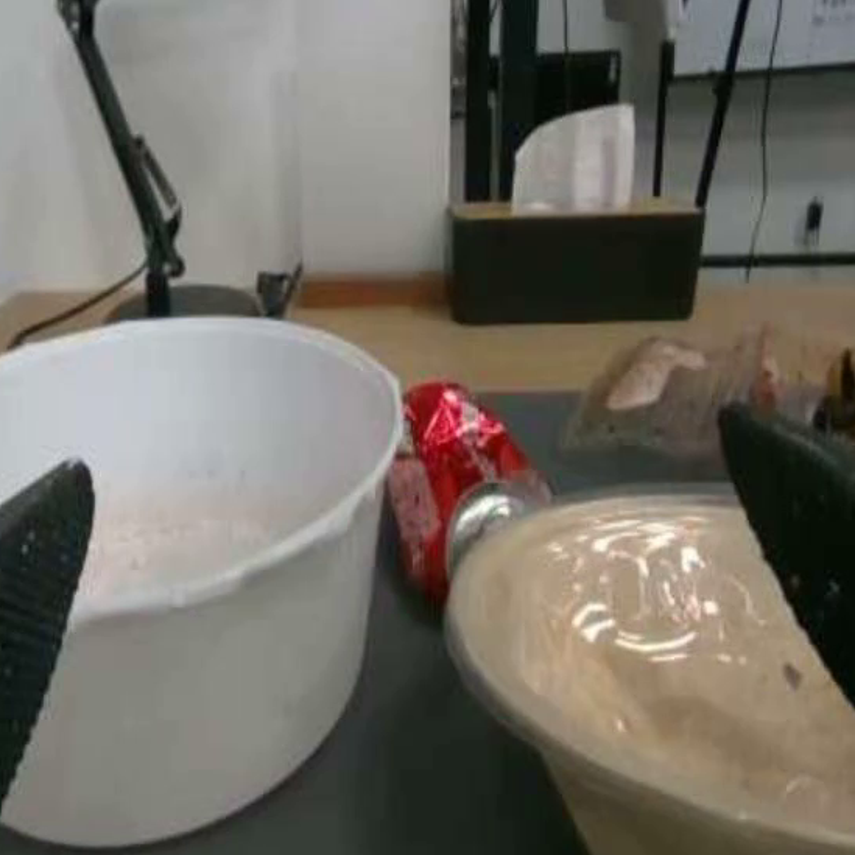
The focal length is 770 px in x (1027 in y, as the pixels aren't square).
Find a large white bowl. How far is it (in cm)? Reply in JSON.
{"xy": [237, 439], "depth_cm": 43.6}
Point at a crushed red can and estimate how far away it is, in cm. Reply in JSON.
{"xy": [460, 447], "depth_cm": 44.1}
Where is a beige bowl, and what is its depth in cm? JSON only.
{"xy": [620, 626], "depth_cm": 28.9}
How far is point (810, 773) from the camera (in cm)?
27.3
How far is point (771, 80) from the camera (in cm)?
252.3
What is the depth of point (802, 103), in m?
2.617
